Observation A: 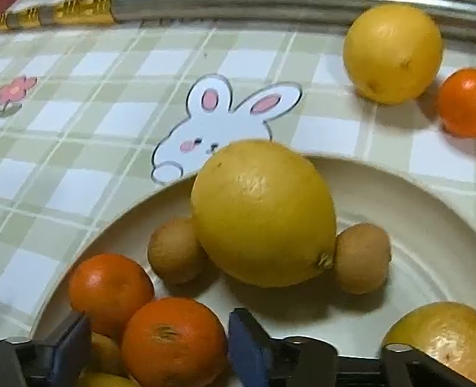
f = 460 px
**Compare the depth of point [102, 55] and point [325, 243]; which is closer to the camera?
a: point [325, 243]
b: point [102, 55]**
a

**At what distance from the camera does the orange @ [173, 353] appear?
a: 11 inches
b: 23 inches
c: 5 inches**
c

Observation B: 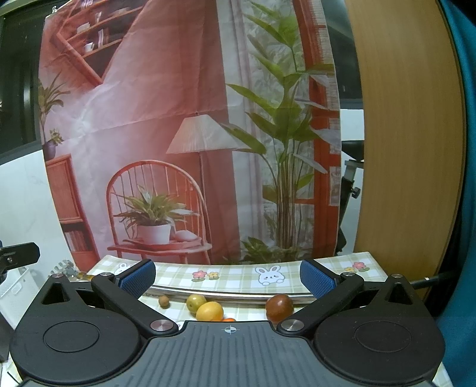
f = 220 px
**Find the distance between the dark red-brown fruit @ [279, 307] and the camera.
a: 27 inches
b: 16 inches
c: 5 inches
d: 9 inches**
b

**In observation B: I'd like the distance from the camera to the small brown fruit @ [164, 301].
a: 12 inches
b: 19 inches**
b

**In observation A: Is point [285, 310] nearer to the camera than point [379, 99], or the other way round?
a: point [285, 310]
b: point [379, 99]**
a

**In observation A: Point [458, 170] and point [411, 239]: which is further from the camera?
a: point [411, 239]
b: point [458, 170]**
b

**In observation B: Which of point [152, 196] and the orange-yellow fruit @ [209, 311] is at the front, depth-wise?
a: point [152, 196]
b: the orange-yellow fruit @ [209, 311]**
b

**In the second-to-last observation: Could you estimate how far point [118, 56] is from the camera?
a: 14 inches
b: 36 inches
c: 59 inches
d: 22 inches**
a

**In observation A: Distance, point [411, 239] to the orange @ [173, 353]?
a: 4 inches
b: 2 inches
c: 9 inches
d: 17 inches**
a

